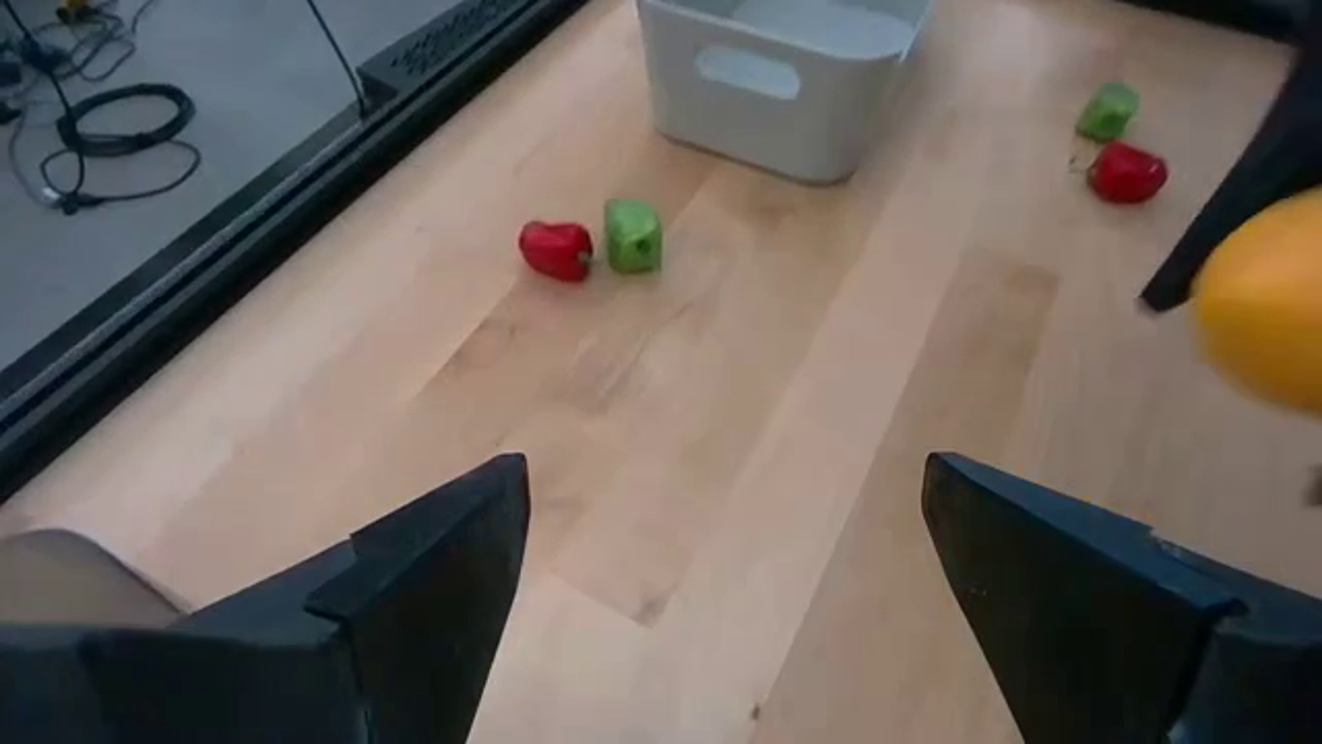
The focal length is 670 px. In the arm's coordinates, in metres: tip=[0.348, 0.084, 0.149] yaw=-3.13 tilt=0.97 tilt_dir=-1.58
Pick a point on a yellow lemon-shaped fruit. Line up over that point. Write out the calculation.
Yellow lemon-shaped fruit: pixel (1261, 280)
Going straight down, the gripper lands at: (684, 688)
Gap right in the image: about 0.114 m
Gap up in the image: about 0.049 m
Image right, in the arm's axes = (cos(yaw), sin(yaw)) = (cos(-3.13), sin(-3.13)) = (-1.000, -0.012)
Image up, in the arm's axes = (-sin(yaw), cos(yaw)) = (0.012, -1.000)
Move = gap right * image right + gap up * image up = 0.114 * (-1.000, -0.012) + 0.049 * (0.012, -1.000) = (-0.113, -0.050) m
Goal = tip + move = (0.348, 0.084) + (-0.113, -0.050) = (0.235, 0.034) m
Length of the move = sqrt((-0.113)^2 + (-0.050)^2) = 0.124 m
Lined up to begin with (within 0.02 m)? 0.124 >= 0.02, so no
